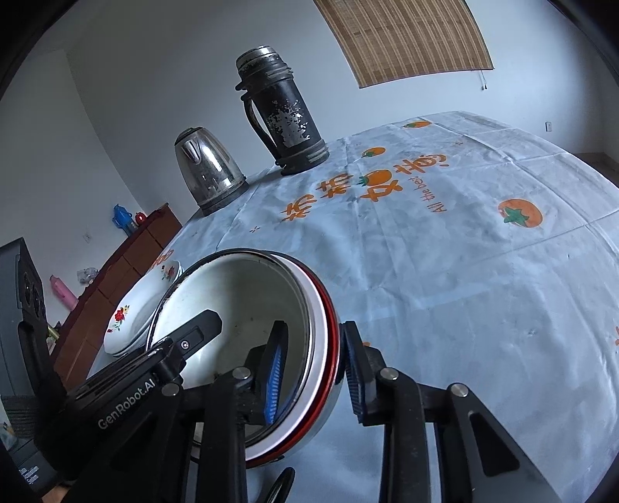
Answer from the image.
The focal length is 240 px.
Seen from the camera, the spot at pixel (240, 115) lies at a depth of 154 centimetres.
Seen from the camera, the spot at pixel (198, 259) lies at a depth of 40 centimetres.
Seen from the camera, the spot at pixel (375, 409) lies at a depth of 6 centimetres.
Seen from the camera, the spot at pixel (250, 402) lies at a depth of 7 centimetres.
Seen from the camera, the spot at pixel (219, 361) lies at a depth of 15 centimetres.
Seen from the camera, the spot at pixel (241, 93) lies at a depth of 141 centimetres.
